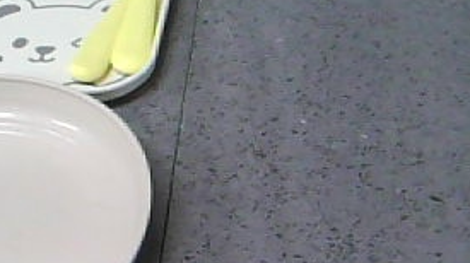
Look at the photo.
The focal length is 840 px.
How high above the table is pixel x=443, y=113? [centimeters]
0
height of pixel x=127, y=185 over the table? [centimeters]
2
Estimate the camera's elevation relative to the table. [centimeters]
29
